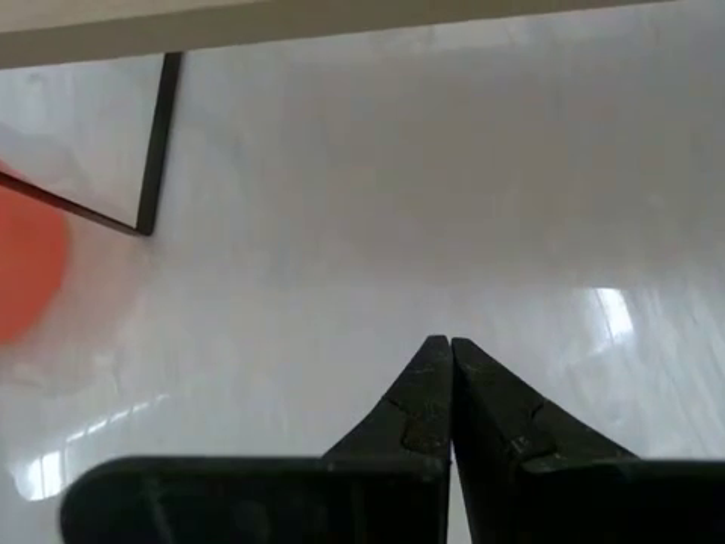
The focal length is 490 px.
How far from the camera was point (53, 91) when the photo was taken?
317mm

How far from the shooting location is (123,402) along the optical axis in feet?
0.83

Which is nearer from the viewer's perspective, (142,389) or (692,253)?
(692,253)

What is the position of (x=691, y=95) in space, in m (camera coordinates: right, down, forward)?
(0.148, -0.079, 0.205)

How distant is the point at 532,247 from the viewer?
21.2 centimetres

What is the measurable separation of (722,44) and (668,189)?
0.244 ft

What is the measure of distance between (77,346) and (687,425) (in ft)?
0.96

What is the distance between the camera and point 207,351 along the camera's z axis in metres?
0.25

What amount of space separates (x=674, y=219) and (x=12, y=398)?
0.34 m

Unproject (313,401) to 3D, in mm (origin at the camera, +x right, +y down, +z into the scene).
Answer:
(-22, 59, 226)

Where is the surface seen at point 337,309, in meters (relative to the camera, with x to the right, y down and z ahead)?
(-0.011, 0.017, 0.232)

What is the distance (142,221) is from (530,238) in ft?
0.67

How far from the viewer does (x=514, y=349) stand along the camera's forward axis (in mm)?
205

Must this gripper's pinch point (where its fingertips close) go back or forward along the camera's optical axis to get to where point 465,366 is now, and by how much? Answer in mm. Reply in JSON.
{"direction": "back", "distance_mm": 22}

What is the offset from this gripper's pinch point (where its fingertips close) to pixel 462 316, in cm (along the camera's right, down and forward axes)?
(2.5, 0.1, 10.7)

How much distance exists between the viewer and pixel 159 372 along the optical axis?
25.2cm

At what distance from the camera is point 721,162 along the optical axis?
0.20 m

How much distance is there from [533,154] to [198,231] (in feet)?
0.57

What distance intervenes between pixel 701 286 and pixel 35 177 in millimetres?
358

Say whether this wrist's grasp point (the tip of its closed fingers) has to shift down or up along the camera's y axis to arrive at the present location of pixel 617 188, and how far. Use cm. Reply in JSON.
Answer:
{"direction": "up", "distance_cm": 5.6}

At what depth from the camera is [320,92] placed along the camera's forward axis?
261 millimetres

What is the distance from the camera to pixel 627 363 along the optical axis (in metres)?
0.19

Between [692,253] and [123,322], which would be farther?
[123,322]

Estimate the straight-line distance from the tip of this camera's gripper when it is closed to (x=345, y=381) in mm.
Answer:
123
